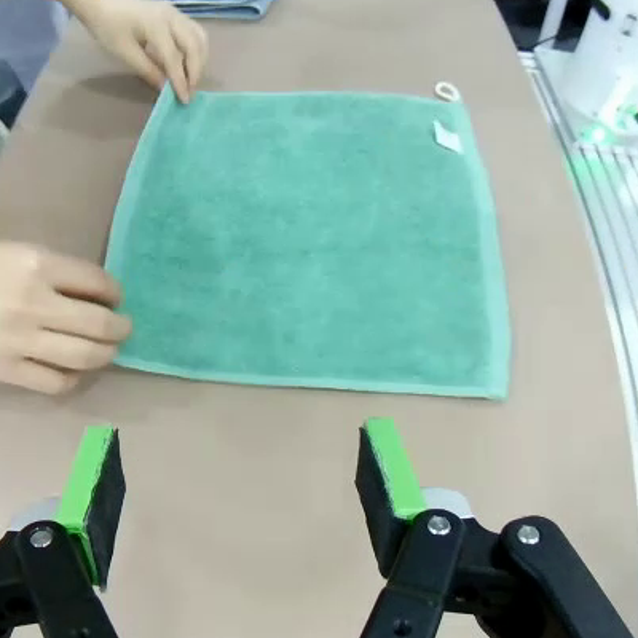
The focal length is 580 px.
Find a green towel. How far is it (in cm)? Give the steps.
Pixel: (302, 241)
Edges: (112, 228), (499, 249)
Apparent size = sqrt((499 - 112)^2 + (249 - 228)^2) = 388 px
Real size ≈ 34.2 cm
Depth = focal length * real size / apparent size = 580 * 34.2 / 388 = 51.1 cm
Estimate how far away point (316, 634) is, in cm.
32.5
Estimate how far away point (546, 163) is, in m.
0.526
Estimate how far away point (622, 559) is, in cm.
32.3
